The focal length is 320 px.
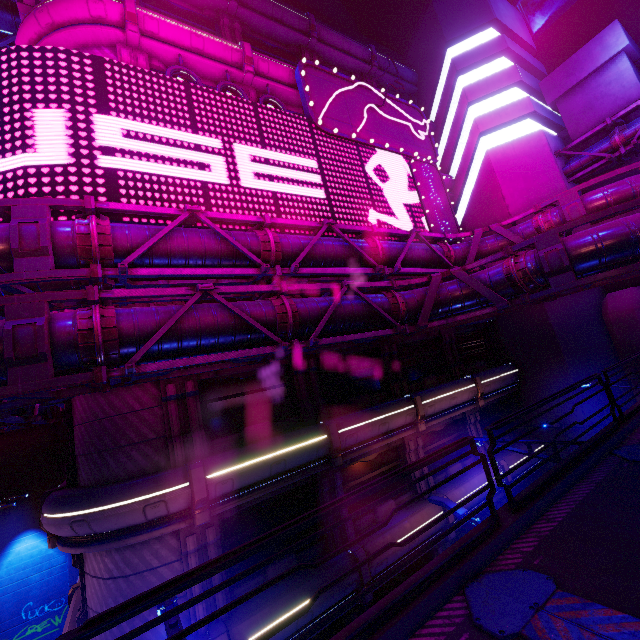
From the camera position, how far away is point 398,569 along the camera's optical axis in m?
3.54

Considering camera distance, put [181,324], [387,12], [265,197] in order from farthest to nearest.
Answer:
[387,12], [265,197], [181,324]

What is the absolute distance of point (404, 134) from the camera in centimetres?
1995

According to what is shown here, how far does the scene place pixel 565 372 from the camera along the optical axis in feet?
60.6

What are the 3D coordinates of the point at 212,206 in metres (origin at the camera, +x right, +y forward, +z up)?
(-3.96, 11.80, 4.18)

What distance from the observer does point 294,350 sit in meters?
9.89

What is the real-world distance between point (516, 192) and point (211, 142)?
60.4 ft

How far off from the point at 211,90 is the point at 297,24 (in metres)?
10.5

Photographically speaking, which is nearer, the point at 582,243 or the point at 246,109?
the point at 582,243

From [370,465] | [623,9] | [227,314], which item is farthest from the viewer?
[623,9]

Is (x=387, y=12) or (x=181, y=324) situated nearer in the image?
(x=181, y=324)

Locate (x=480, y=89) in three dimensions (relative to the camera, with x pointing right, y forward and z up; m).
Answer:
(10.86, 21.66, 15.60)

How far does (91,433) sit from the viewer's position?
10562mm

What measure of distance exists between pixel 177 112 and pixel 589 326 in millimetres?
23207

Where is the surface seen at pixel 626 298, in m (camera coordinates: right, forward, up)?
(14.14, 14.77, 0.99)

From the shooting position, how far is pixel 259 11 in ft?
59.0

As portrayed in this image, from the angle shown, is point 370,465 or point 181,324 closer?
point 181,324

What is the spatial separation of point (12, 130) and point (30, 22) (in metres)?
7.12

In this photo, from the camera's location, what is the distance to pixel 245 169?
1302cm

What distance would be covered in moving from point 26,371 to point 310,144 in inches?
555

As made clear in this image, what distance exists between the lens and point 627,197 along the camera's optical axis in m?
13.8

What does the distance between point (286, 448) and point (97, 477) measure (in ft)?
19.9

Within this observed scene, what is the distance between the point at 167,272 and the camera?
8.91 meters
